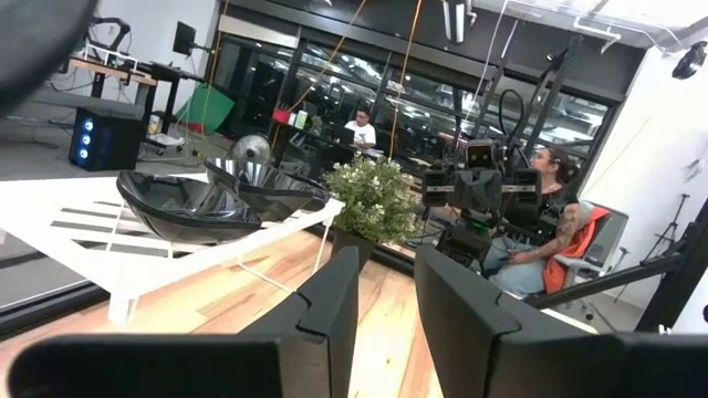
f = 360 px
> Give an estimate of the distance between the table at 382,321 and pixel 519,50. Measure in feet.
14.0 ft
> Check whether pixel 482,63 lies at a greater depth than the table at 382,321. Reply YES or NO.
YES
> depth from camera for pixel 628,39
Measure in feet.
12.4 ft
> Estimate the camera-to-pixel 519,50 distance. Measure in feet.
13.0 ft
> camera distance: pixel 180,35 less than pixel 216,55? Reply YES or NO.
YES
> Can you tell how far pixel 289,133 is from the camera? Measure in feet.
15.0 ft
